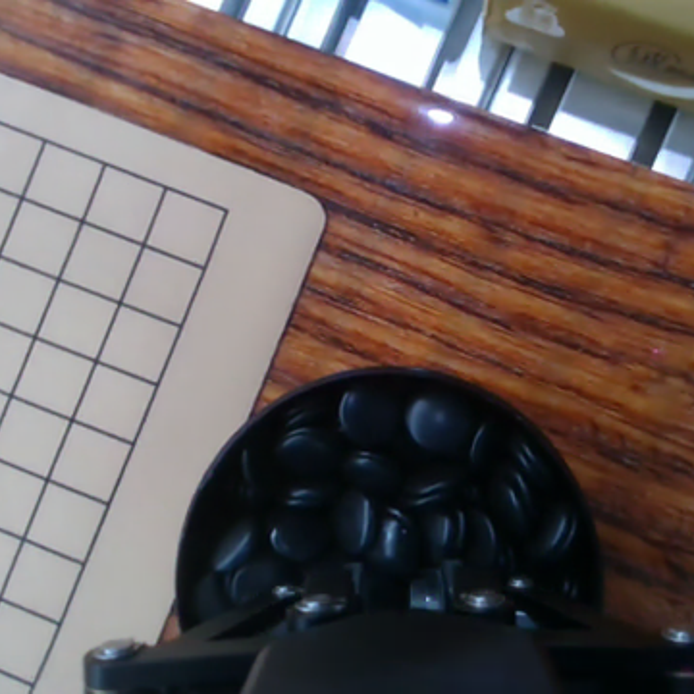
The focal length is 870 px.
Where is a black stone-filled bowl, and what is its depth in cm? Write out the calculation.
Location: (392, 473)
Edge pixels: (191, 503), (578, 483)
Span in the image = √((578 - 191)² + (503 - 483)²) = 388 px
Real span ≈ 11.7 cm
Distance = focal length · real span / span in the image = 870 · 11.7 / 388 = 26.2 cm
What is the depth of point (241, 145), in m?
0.318
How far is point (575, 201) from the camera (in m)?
0.314
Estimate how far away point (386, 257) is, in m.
0.314
